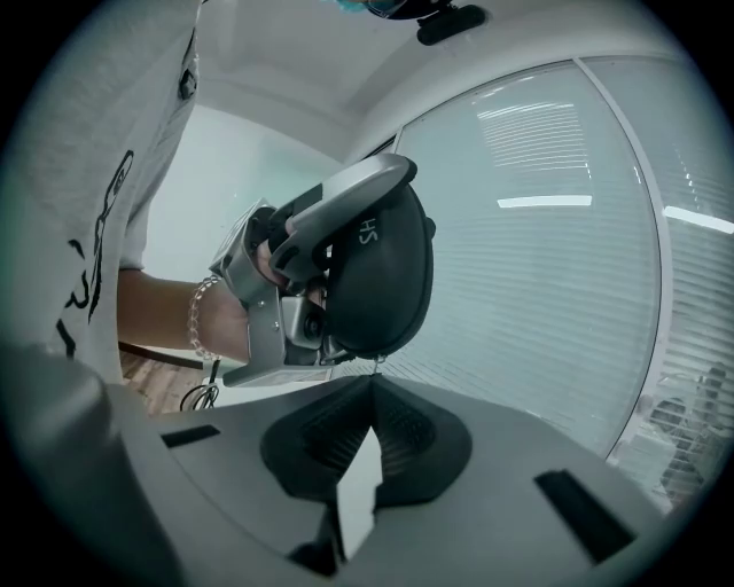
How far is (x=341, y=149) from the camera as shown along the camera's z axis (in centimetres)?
174.0

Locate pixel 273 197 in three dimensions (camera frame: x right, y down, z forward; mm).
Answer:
(-883, -864, 1379)

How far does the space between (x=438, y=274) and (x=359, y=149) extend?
1.525 meters

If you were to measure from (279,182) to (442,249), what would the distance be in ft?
5.324

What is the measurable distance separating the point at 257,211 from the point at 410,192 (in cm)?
12.1

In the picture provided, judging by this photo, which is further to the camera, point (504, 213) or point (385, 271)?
point (504, 213)

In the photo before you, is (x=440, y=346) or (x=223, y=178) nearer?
(x=440, y=346)

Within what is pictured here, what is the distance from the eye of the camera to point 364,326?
113mm

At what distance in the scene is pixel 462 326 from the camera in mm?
445

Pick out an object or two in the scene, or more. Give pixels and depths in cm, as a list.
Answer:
- case (384, 276): 10.9 cm

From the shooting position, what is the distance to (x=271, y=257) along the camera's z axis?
0.119 m

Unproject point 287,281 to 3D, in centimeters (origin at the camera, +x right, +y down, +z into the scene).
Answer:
(-6.4, -0.7, 12.8)

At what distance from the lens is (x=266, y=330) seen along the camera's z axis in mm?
109

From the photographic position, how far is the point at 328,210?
10.5 centimetres

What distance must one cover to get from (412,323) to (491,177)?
0.617 metres

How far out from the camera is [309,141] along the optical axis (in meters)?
1.562

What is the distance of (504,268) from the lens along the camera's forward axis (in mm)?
380

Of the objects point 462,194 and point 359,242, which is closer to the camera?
point 359,242
